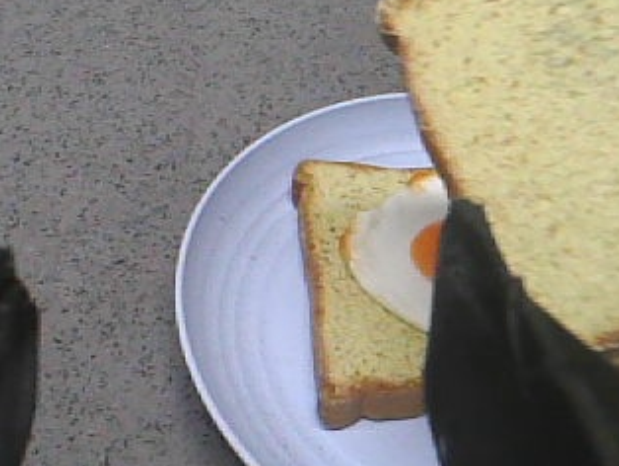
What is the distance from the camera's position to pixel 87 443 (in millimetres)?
340

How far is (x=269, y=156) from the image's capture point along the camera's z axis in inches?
16.13

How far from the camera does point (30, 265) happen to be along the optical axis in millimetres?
391

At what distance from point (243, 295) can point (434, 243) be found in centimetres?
7.6

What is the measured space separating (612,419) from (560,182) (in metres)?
0.166

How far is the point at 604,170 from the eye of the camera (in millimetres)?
244

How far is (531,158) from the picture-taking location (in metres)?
0.247

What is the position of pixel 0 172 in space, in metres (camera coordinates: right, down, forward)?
(-0.138, -0.026, 0.427)

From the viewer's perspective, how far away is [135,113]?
0.461m

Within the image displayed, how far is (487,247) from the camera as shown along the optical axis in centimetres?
11.0

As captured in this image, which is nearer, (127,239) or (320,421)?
(320,421)

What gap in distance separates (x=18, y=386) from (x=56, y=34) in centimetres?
42.1

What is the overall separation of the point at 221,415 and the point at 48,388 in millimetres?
71

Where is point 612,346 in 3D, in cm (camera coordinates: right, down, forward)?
(6.8, 2.5, 22.9)

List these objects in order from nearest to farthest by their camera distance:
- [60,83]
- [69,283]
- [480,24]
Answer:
1. [480,24]
2. [69,283]
3. [60,83]

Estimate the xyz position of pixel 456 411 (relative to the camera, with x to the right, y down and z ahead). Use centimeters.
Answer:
(1.6, 2.0, 11.3)

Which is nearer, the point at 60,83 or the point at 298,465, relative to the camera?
the point at 298,465

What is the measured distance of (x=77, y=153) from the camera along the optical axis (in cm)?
44.0

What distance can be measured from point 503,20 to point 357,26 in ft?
0.866

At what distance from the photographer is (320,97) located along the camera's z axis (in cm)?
48.0

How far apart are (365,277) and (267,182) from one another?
0.225 feet

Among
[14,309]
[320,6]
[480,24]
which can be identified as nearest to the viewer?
[14,309]

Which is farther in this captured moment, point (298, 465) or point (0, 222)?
point (0, 222)
